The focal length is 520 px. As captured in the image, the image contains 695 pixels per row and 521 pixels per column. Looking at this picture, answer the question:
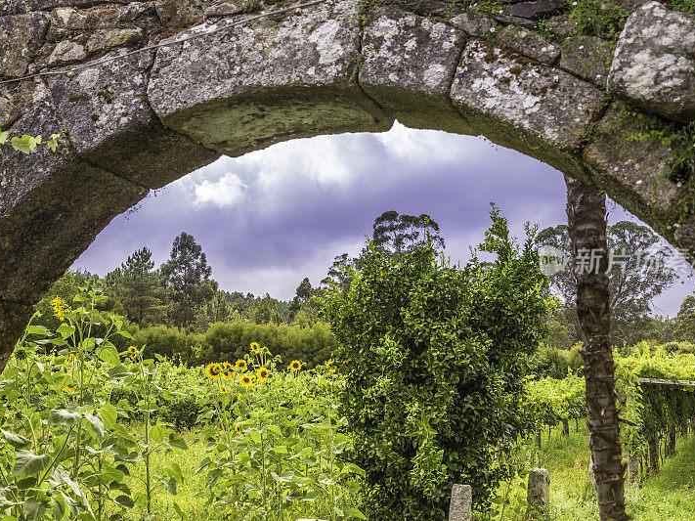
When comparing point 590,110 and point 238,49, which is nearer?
point 590,110

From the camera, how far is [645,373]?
7140mm

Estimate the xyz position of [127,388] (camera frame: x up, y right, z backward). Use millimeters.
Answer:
(-617, -1058, -2527)

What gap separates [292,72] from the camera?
209 cm

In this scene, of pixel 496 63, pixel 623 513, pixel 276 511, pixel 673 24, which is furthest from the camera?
pixel 623 513

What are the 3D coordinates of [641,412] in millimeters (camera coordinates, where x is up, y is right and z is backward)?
(-2135, 4146, -7142)

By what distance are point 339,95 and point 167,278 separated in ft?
123

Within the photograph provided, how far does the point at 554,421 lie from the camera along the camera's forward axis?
901 centimetres

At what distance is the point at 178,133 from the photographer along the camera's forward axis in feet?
7.89

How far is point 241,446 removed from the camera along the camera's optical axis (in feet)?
8.75

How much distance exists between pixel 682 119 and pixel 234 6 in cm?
185

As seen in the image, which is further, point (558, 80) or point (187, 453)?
point (187, 453)

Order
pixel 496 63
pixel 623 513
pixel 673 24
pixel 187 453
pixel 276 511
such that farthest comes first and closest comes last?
pixel 187 453, pixel 623 513, pixel 276 511, pixel 496 63, pixel 673 24

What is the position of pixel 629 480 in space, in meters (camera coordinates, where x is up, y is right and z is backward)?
(-3.01, 3.86, -6.95)

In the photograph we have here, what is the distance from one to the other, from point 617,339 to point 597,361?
22.8m

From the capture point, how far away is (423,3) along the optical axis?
6.81 ft

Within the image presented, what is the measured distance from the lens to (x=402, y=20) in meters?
2.06

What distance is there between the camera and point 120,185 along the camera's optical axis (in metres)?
2.60

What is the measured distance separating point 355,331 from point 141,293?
1172 inches

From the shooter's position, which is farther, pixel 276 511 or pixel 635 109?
pixel 276 511

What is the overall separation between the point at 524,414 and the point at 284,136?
9.52ft

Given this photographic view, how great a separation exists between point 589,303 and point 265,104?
308 centimetres

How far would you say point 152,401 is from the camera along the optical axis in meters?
2.75
